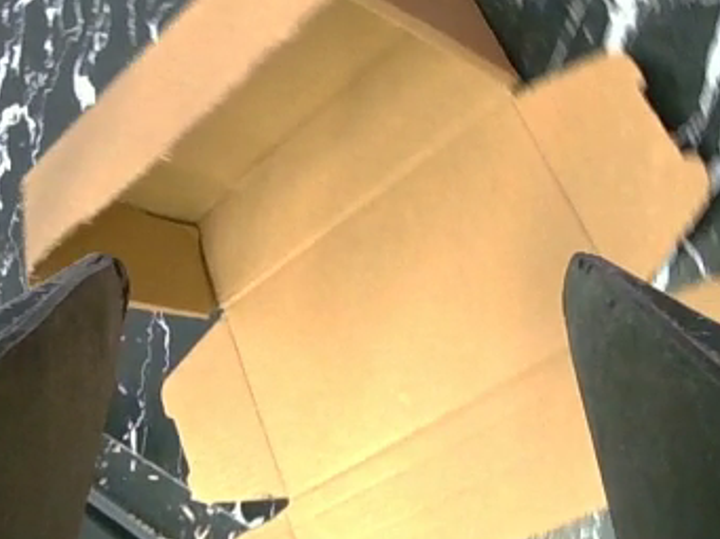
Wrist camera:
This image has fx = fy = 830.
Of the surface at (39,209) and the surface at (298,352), the surface at (39,209) is higher.
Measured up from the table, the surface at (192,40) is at 3.6 inches.
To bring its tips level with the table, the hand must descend 6.1 inches.
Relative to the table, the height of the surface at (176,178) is 1.2 inches.
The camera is 10.8 inches above the table.
